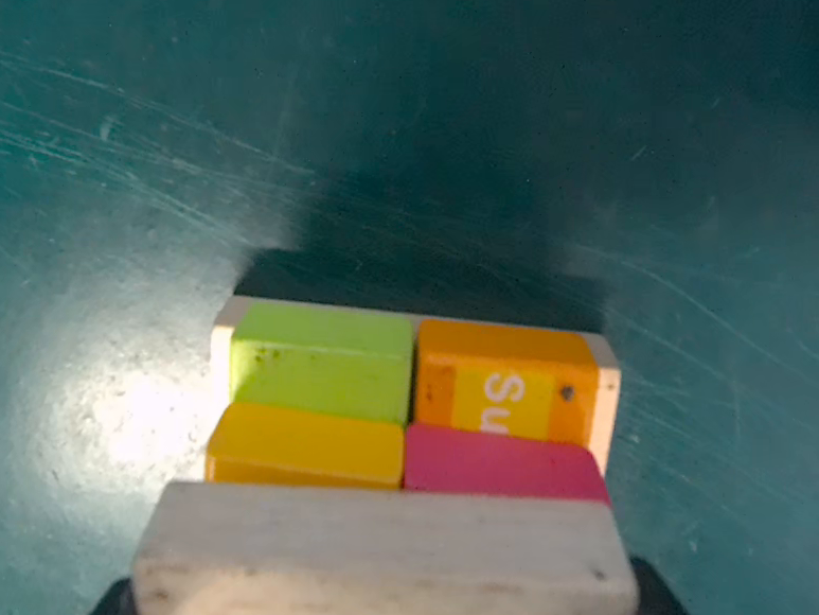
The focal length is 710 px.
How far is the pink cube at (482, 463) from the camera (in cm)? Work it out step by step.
Physical size ≈ 3.0 cm
Endpoints: (403, 455), (601, 477)
Size in the image = √((601 - 403)² + (477 - 455)²) = 199 px
Distance from the camera = focal length · physical size / size in the image = 710 · 3.0 / 199 = 10.7 cm
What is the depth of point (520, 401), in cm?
11.3
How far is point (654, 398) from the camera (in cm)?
14.2
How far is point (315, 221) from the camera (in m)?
0.14
